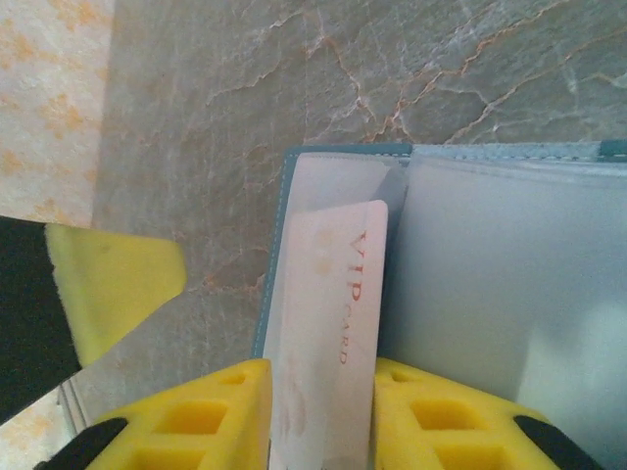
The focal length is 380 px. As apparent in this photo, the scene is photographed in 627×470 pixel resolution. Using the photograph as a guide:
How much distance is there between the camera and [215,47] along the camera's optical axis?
8.43 inches

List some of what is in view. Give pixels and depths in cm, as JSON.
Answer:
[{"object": "card", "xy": [327, 295], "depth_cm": 9.2}]

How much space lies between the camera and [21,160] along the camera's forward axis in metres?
0.484

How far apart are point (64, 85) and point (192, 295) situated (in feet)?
1.495

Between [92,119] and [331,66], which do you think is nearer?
[331,66]

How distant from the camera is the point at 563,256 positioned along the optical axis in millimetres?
69

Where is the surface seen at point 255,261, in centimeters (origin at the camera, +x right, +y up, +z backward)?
(-2.7, -1.3, -16.4)

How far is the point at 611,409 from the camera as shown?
63mm

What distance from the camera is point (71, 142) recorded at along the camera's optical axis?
20.23 inches

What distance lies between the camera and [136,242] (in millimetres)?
108

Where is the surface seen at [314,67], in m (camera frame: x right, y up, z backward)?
(-0.001, 0.061, -0.142)

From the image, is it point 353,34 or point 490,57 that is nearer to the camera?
point 490,57

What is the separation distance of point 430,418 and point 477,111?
70 mm

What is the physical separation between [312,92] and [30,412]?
24.74 inches

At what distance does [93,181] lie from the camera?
535 mm

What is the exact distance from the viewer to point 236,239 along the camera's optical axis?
0.177 meters

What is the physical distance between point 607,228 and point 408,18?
0.263ft
